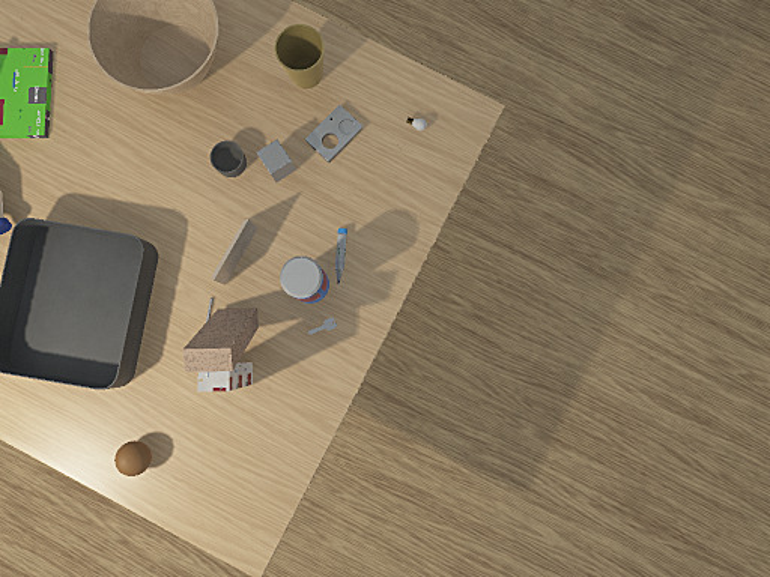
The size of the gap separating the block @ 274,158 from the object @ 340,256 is 13.1 cm.
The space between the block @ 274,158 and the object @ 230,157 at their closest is 2.6 cm.
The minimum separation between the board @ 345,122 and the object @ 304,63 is 5.6 cm.
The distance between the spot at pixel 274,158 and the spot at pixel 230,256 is 18.0 cm.
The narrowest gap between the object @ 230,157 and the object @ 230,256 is 7.9 cm.
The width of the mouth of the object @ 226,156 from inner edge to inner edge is 5.3 cm.
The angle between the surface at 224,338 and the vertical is 21 deg.
